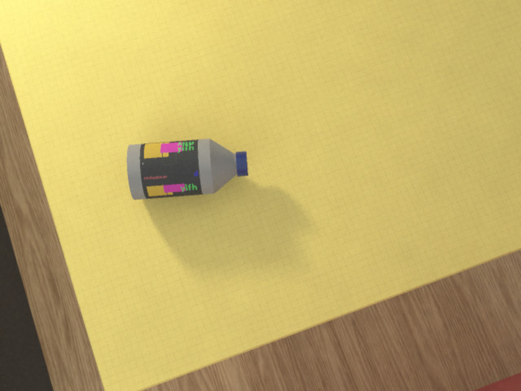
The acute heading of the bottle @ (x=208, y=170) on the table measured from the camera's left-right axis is 5°.
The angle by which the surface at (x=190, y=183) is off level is 50°.
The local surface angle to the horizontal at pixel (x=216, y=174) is 49°.
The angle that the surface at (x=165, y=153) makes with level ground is 20°.
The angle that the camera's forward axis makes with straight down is 13°.
